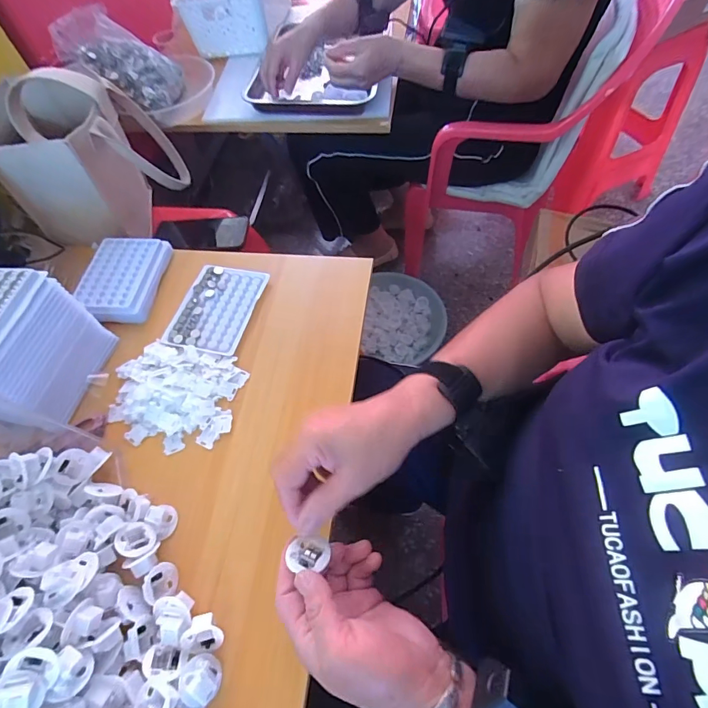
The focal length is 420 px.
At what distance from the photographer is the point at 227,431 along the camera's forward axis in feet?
1.45

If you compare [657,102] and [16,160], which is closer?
[16,160]

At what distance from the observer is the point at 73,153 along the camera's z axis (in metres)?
0.52

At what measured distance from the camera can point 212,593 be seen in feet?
1.19

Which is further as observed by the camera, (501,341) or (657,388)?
(501,341)

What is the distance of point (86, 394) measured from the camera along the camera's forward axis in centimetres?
45.8

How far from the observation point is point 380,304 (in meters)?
1.12

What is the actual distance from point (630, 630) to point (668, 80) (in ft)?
7.14

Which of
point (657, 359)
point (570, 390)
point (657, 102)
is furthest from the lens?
point (657, 102)

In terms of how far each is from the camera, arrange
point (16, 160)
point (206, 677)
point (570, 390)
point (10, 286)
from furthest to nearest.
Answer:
1. point (16, 160)
2. point (10, 286)
3. point (206, 677)
4. point (570, 390)

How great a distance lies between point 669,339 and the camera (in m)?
0.23

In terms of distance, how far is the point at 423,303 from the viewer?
1106 millimetres

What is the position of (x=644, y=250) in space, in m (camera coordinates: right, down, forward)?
(0.181, -0.065, 0.261)

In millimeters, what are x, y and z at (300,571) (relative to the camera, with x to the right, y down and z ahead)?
(-38, 155, 298)

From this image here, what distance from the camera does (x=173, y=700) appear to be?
30.9 centimetres

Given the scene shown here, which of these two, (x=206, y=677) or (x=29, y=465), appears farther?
(x=29, y=465)

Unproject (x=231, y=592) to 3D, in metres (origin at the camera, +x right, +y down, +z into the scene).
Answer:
(-0.107, 0.209, 0.366)

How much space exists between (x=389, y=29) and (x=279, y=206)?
0.62 m

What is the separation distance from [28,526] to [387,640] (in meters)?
0.32

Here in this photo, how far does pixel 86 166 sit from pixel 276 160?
2.786 feet

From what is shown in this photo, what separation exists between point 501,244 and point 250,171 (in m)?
0.85

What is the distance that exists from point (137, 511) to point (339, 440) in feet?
0.74

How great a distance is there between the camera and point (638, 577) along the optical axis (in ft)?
0.67
